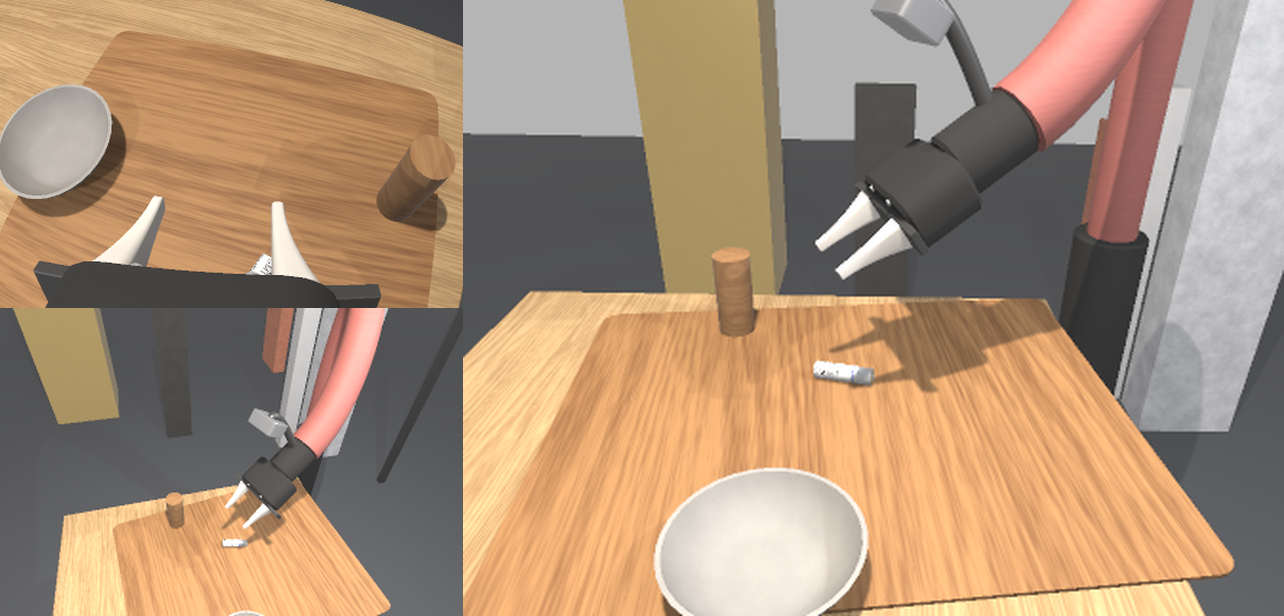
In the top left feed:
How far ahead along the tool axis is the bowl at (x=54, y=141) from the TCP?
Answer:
14.5 centimetres
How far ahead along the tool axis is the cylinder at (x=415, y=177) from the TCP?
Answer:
6.2 centimetres
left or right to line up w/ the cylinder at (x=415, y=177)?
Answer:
right
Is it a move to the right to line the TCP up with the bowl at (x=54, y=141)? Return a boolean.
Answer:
false
